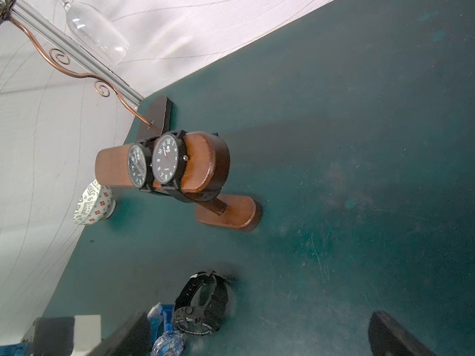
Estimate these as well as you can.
I'm aiming for the black watch at (169, 153): left or right from here?
Answer: left
To aim straight at the black watch at (169, 153), how far up or down in the end effector's frame should the gripper travel?
Answer: up by 3.3 centimetres
Tell me the along-axis distance from the gripper's tips to the black watch at (169, 153).
Answer: approx. 12.5 centimetres
